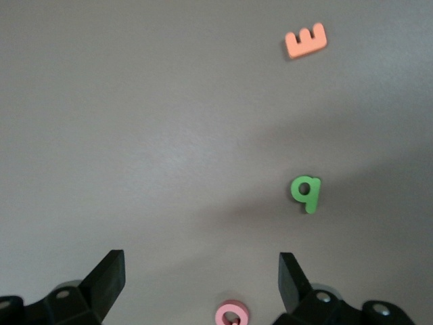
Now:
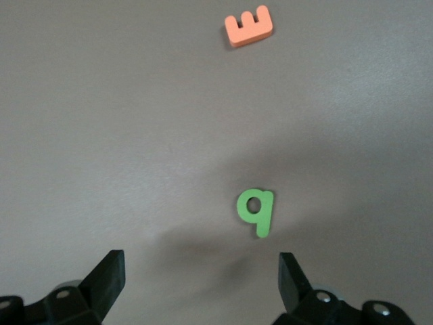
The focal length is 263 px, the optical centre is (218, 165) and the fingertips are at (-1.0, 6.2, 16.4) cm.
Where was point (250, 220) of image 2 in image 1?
[301, 200]
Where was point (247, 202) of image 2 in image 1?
[299, 186]
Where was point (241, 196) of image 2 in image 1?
[294, 181]
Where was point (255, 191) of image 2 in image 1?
[306, 178]
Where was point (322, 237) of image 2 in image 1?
[359, 215]
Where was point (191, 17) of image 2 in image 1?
[255, 32]
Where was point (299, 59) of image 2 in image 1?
[348, 69]
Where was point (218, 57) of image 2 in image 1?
[277, 68]
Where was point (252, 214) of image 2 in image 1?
[302, 195]
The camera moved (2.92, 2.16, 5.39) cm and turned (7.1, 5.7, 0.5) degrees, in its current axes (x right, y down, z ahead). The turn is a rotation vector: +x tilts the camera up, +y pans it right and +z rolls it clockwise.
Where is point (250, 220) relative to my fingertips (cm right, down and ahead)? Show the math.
Same point in image 1: (301, 200)
Lens distortion: small
Without the rotation = (301, 200) rotated by (-7.1, -5.7, -0.5) degrees = (275, 232)
Disparity in x = 275 - 250 = 25 px
Pixels from centre = 275 - 218 = 57 px
Depth = (focal length * move right - pixels from centre * move ahead) / disparity = (263 * 2.92 - 57 * 5.39) / 25 = (767.96 - 307.23) / 25 = 460.73 / 25 = 18.4 cm
Right of the camera = (x - centre x) * depth / focal length = (250 - 218) * 18.4 / 263 = 2.2 cm
Down from the camera = (y - centre y) * depth / focal length = (220 - 165) * 18.4 / 263 = 3.8 cm
Offset = (right, down, depth) - fingertips = (2.2, 3.8, 18.4) - (-1.0, 6.2, 16.4) = (3.2, -2.4, 2.0) cm
Would closing now pinch that exact spot? no
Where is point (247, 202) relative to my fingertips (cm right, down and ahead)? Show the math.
Same point in image 1: (299, 186)
Lens distortion: small
Without the rotation = (299, 186) rotated by (-7.1, -5.7, -0.5) degrees = (273, 218)
Disparity in x = 273 - 247 = 26 px
Pixels from centre = 273 - 218 = 55 px
Depth = (focal length * move right - pixels from centre * move ahead) / disparity = (263 * 2.92 - 55 * 5.39) / 26 = (767.96 - 296.45) / 26 = 471.51 / 26 = 18.1 cm
Right of the camera = (x - centre x) * depth / focal length = (247 - 218) * 18.1 / 263 = 2.0 cm
Down from the camera = (y - centre y) * depth / focal length = (202 - 165) * 18.1 / 263 = 2.5 cm
Offset = (right, down, depth) - fingertips = (2.0, 2.5, 18.1) - (-1.0, 6.2, 16.4) = (3.0, -3.7, 1.7) cm
Would closing now pinch that exact spot? no
